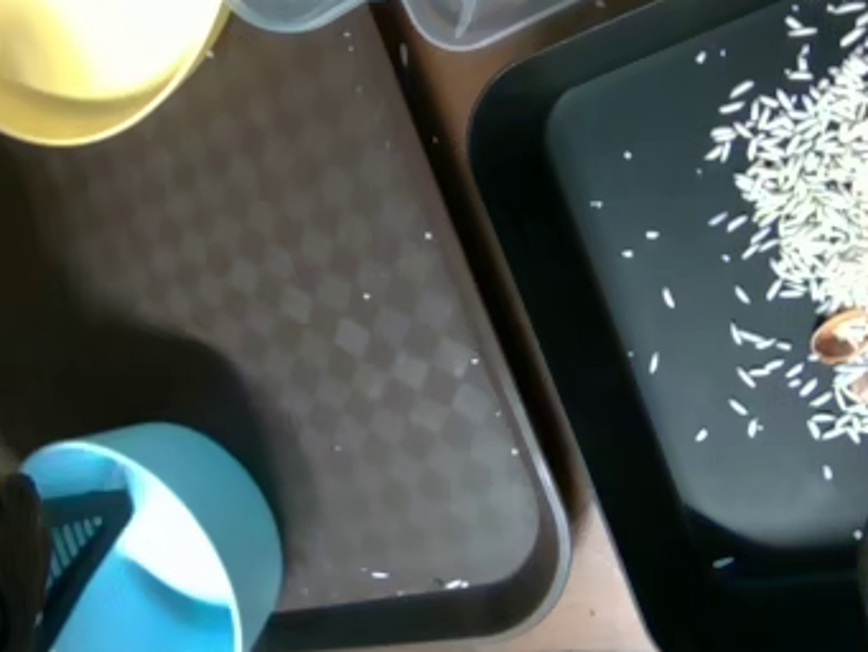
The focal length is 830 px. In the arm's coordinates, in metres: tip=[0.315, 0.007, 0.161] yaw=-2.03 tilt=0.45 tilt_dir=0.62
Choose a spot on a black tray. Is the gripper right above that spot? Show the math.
Black tray: at (594, 120)
Where the gripper would land: (668, 256)
Gap right in the picture ≈ -0.024 m
Gap up in the picture ≈ 0.039 m
Picture right, in the arm's axes = (cos(yaw), sin(yaw)) = (cos(-2.03), sin(-2.03)) = (-0.443, -0.896)
Picture up, in the arm's axes = (-sin(yaw), cos(yaw)) = (0.896, -0.443)
Move = gap right * picture right + gap up * picture up = -0.024 * (-0.443, -0.896) + 0.039 * (0.896, -0.443) = (0.046, 0.004) m
New position = tip + move = (0.315, 0.007) + (0.046, 0.004) = (0.361, 0.011) m
Length of the move = sqrt(0.046^2 + 0.004^2) = 0.046 m
Lined up (within 0.02 m)? 0.046 >= 0.02, so no
